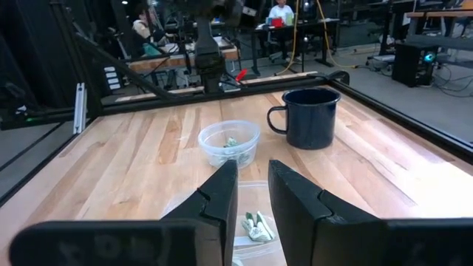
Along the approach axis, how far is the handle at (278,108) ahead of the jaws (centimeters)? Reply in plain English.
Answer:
Depth-wise, along the approach, the handle at (278,108) lies in front of the fingers by 34.9 centimeters.
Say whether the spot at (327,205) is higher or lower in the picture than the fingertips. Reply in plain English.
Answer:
The spot at (327,205) is lower in the picture.
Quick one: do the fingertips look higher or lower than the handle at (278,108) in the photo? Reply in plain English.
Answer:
The fingertips are lower in the photo.
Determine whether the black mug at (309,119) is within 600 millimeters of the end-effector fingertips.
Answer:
Yep
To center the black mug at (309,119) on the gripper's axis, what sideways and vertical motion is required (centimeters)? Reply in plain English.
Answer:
The sideways and vertical offset from the gripper's axis to the black mug at (309,119) is 11.4 centimeters right and 6.6 centimeters down.
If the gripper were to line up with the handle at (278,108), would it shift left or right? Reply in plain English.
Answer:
The side of the gripper that the handle at (278,108) is on is the right.
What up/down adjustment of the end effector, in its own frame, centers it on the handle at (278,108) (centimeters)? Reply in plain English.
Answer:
The up/down move of the end effector in its own frame that lines it up with the handle at (278,108) is 6.1 centimeters down.
